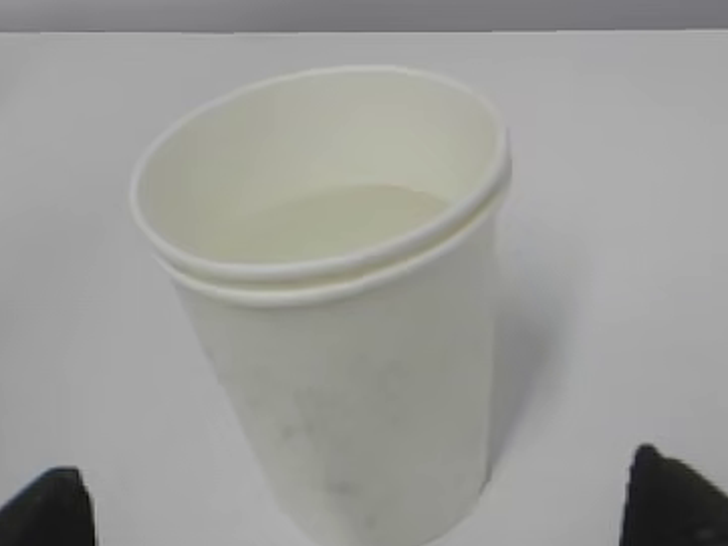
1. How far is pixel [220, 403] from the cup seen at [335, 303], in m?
roughly 0.114m
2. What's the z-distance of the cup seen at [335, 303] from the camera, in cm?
16.9cm from the camera.
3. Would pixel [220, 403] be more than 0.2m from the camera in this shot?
yes
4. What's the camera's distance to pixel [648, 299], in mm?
Roughly 281mm.
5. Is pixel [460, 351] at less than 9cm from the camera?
no
